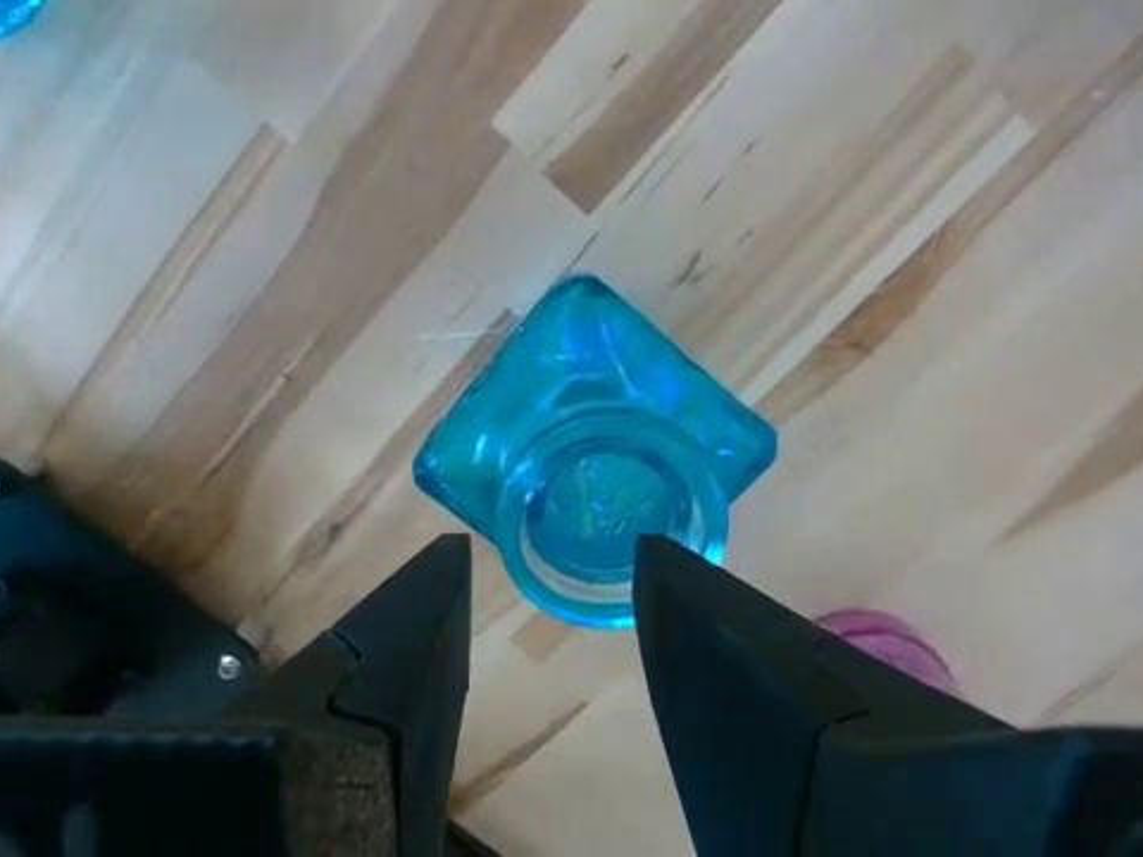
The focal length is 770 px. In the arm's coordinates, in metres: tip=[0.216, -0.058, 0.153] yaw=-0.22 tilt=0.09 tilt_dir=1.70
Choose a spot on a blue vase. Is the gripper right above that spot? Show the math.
Blue vase: at (596, 448)
Where the gripper would land: (552, 471)
Offset right in the picture ≈ 0.009 m
Offset up in the picture ≈ 0.004 m
Picture right, in the arm's axes = (cos(yaw), sin(yaw)) = (cos(-0.22), sin(-0.22)) = (0.976, -0.218)
Picture up, in the arm's axes = (-sin(yaw), cos(yaw)) = (0.218, 0.976)
Move = offset right × picture right + offset up × picture up = 0.009 × (0.976, -0.218) + 0.004 × (0.218, 0.976) = (0.010, 0.002) m
New position = tip + move = (0.216, -0.058) + (0.010, 0.002) = (0.226, -0.056) m
Length of the move = √(0.010² + 0.002²) = 0.010 m
Lined up (within 0.02 m)? 0.010 < 0.02, so yes
